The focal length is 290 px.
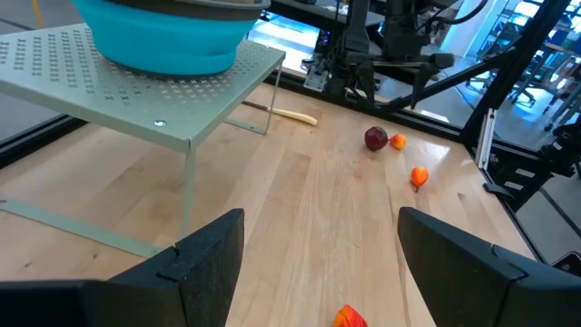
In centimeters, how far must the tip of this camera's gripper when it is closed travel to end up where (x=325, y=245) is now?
27.2

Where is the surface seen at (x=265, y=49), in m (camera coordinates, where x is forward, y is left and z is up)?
(0.458, 0.043, 0.183)

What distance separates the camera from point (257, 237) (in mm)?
353

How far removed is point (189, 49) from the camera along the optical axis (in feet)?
0.85

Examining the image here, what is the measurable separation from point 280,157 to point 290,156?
2.0 centimetres

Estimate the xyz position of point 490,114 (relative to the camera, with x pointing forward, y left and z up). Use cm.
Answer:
(70.3, -47.8, 12.5)

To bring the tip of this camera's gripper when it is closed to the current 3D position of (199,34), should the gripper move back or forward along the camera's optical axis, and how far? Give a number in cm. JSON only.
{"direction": "forward", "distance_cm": 13.9}

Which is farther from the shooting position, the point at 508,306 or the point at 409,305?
the point at 409,305

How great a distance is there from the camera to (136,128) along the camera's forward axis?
216mm

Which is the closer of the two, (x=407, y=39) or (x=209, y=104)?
(x=209, y=104)

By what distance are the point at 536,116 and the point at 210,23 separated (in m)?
4.66

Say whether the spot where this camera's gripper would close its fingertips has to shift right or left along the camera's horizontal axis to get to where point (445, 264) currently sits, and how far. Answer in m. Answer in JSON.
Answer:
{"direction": "right", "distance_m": 0.031}

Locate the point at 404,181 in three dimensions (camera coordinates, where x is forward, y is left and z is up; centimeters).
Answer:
(54.1, -20.6, -2.7)

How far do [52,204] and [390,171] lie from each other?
510 mm

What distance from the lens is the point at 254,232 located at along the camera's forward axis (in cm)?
35.7

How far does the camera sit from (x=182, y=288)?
61 millimetres

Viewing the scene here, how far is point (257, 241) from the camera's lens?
1.146 feet

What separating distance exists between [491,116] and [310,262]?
63.2cm

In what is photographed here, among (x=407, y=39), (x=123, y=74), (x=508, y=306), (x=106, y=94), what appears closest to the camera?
(x=508, y=306)

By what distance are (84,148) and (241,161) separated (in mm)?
217

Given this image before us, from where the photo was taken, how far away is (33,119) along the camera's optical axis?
0.40m

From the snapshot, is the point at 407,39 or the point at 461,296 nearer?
the point at 461,296

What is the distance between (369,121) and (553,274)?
0.70 metres

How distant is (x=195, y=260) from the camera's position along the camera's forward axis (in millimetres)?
67

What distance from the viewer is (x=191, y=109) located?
0.25 m

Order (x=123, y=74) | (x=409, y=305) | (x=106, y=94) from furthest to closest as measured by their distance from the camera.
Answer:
1. (x=409, y=305)
2. (x=123, y=74)
3. (x=106, y=94)

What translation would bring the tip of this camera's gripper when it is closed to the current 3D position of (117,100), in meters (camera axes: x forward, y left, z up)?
(0.125, 0.151, 0.072)
